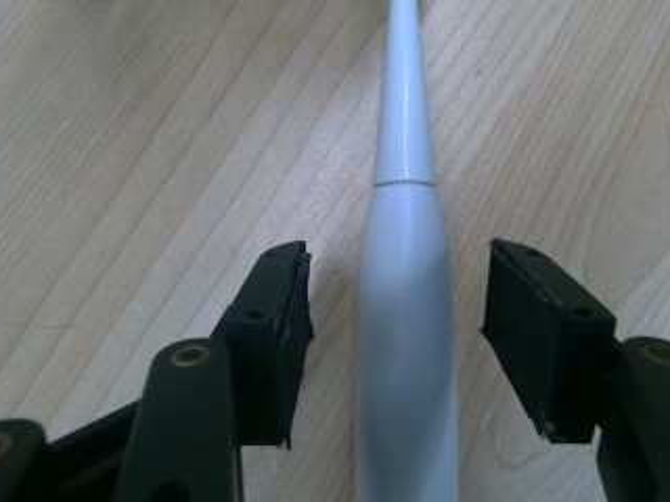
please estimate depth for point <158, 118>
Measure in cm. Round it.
~13 cm.
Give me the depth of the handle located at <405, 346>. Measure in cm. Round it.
~10 cm.
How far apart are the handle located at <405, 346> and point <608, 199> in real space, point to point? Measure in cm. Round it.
~7 cm.
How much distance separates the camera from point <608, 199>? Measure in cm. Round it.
~12 cm.
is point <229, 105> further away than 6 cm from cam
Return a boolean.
True
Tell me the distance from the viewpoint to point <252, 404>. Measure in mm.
~73 mm.
